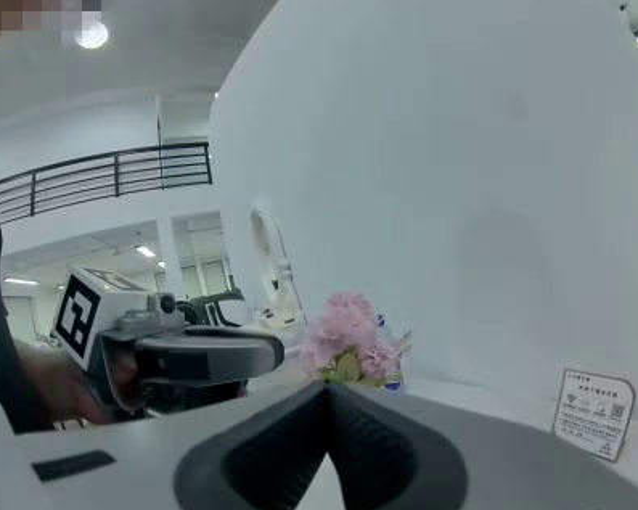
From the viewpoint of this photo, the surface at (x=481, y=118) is 14.7 in away.
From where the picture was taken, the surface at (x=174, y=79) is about 137.9 in away.
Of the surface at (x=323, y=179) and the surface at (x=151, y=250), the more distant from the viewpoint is the surface at (x=151, y=250).
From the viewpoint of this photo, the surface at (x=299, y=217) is 44.6 in away.
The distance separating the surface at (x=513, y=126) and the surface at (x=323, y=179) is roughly 25.9 in.
